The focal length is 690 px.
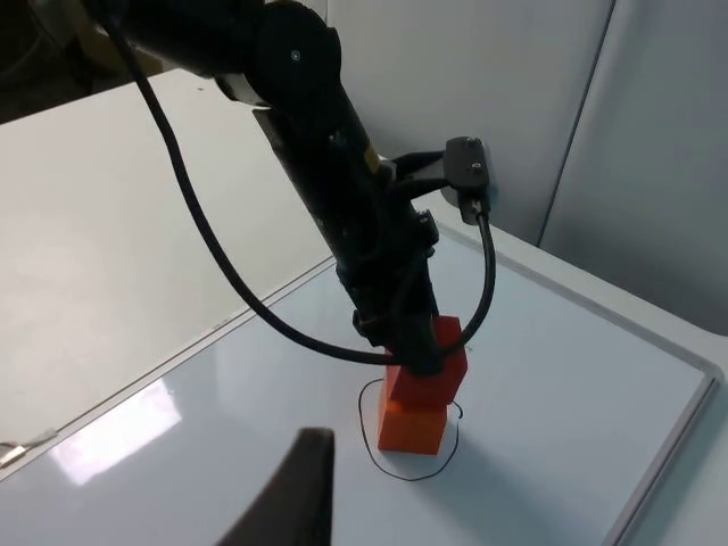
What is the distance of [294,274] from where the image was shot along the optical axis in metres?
0.733

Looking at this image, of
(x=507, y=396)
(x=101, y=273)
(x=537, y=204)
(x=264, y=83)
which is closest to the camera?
(x=264, y=83)

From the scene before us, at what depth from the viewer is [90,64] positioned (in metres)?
2.173

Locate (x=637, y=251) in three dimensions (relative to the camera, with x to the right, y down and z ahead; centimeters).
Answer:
(31.7, -4.7, 80.8)

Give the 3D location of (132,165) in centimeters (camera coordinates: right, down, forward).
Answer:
(-28.9, -16.0, 87.4)

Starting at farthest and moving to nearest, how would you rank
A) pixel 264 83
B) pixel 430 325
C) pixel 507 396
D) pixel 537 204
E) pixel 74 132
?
1. pixel 74 132
2. pixel 537 204
3. pixel 507 396
4. pixel 430 325
5. pixel 264 83

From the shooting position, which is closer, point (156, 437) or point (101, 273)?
point (156, 437)

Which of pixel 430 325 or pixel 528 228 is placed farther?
pixel 528 228

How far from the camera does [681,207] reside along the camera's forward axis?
2.462 ft

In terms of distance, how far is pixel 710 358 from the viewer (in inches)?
27.15

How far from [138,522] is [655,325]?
1.731 feet

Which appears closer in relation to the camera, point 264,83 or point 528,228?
point 264,83

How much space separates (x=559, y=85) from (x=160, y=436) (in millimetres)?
559

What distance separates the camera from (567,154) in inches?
31.87

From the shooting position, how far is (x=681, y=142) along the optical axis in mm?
719

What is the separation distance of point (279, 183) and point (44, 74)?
7.736ft

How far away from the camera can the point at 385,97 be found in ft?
3.137

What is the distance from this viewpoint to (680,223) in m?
0.759

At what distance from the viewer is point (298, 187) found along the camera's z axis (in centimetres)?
40.6

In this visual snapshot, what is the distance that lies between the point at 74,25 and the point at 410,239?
6.379ft

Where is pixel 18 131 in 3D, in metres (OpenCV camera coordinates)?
(-0.449, -0.211, 0.914)

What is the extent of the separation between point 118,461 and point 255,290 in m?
0.230

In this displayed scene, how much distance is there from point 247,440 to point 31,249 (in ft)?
1.134
